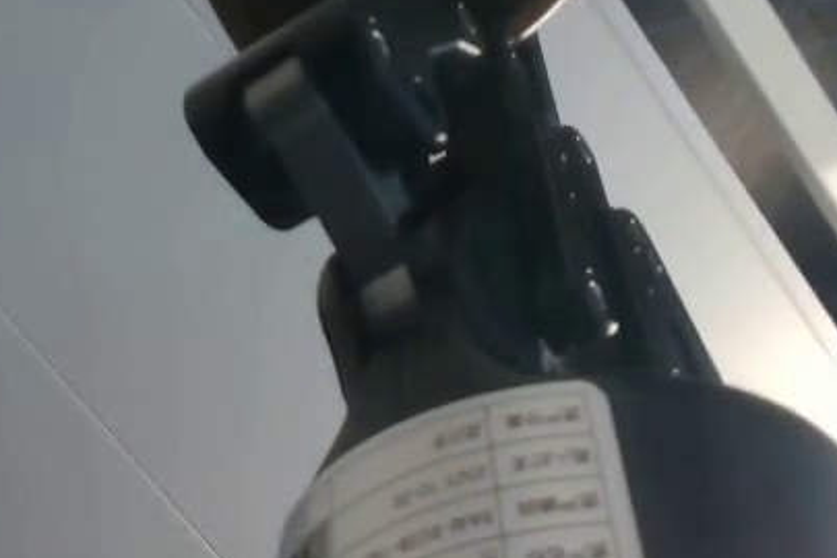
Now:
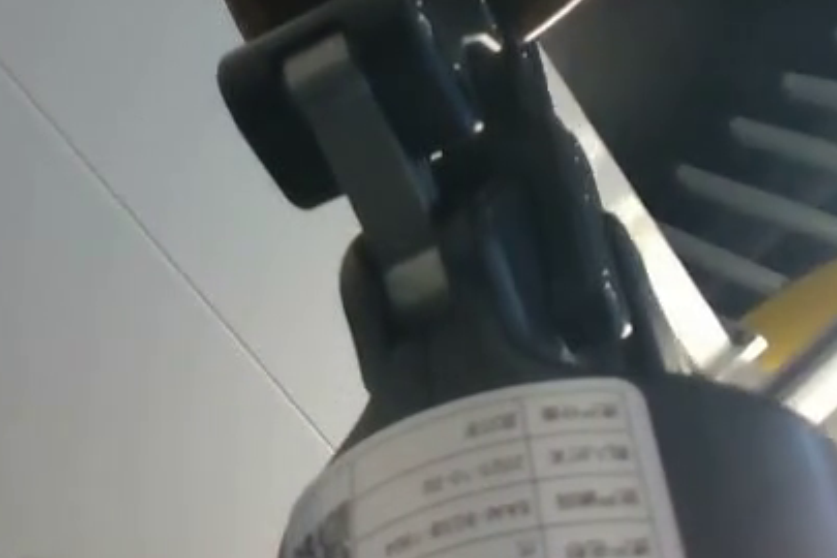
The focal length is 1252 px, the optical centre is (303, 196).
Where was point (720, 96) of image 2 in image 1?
out of view
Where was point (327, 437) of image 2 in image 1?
hidden
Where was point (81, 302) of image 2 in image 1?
[295, 290]
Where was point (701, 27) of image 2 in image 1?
out of view
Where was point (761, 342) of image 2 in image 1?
out of view
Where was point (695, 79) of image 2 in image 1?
out of view
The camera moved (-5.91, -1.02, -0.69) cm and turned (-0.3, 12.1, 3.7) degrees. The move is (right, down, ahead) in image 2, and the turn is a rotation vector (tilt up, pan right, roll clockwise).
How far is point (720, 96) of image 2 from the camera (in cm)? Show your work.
In image 1: out of view, so can't triangulate
Depth by eye ~ 330.0 cm
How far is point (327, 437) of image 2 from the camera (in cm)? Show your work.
In image 1: hidden, so can't triangulate
Depth by eye ~ 167.6 cm
